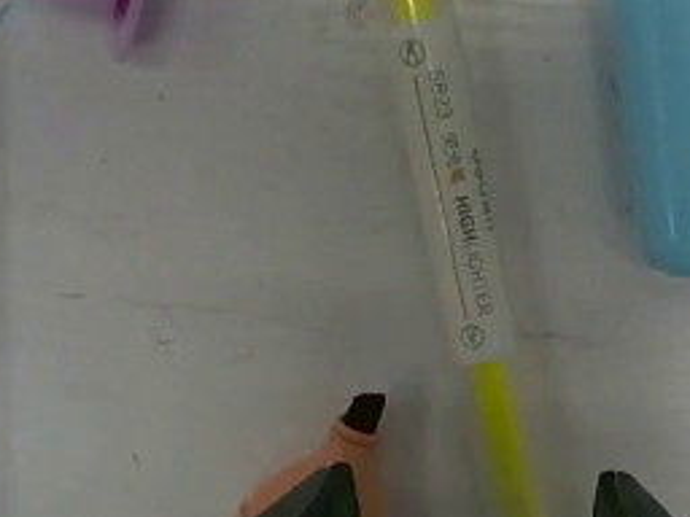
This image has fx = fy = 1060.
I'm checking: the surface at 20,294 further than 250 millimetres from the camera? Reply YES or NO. NO
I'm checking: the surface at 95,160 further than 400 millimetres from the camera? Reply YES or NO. NO
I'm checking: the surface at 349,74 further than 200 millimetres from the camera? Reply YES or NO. NO
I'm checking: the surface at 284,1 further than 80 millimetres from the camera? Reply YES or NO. YES
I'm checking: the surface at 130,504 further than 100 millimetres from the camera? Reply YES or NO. YES
